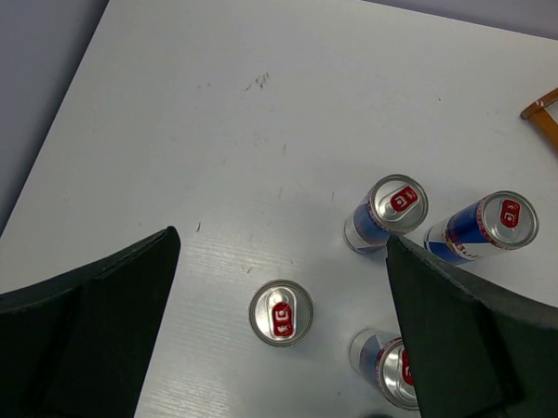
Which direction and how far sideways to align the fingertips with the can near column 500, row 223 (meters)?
right: 0.181 m
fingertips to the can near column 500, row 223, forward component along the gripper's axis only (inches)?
about 4.0 in
